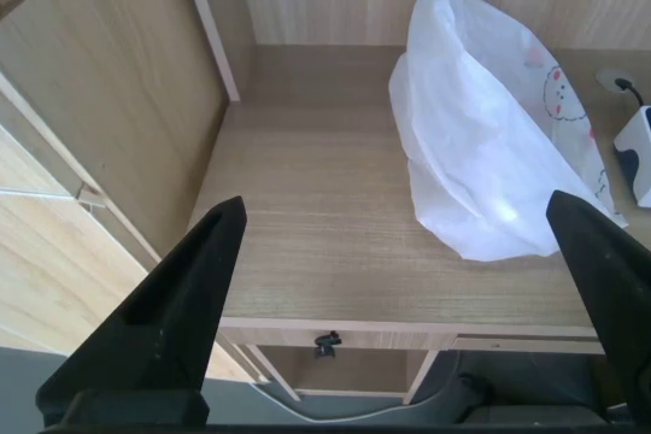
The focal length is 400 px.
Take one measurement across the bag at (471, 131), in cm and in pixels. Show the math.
True size ≈ 22.7 cm
Endpoints: (406, 154), (575, 95)
Size in pixels = sqrt((575 - 406)^2 + (154 - 95)^2) = 179 px
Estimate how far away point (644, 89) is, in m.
0.61
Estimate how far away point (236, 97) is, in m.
0.58
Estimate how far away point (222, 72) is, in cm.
54.6
